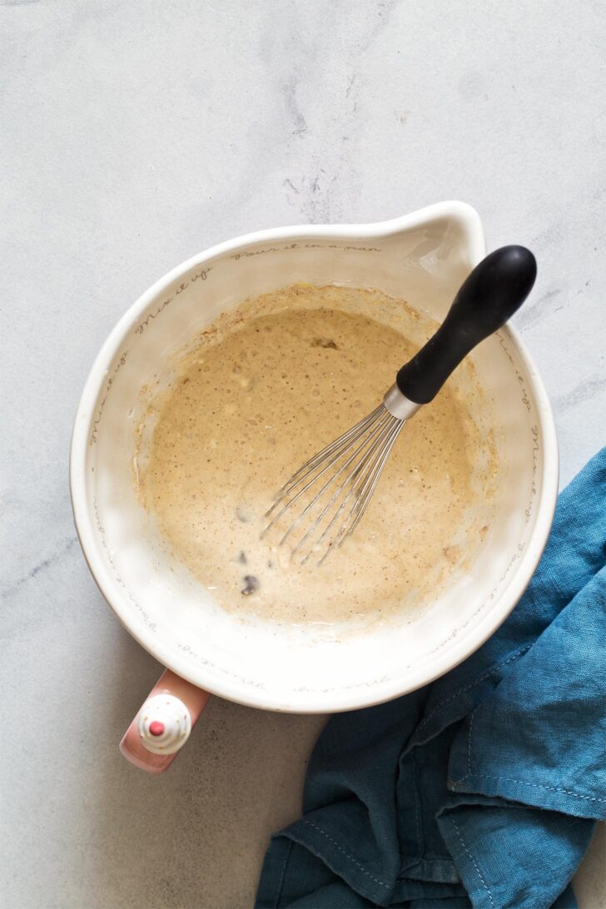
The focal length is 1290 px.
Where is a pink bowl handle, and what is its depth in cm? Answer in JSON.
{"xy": [164, 722], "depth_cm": 57.8}
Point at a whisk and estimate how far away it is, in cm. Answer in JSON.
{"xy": [380, 429], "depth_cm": 68.2}
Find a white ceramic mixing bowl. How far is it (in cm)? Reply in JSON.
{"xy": [187, 605], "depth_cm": 68.6}
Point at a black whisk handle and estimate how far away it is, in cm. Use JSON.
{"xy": [470, 319], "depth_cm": 55.7}
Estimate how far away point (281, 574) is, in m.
0.708
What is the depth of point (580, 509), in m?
0.690
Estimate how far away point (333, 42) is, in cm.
69.5
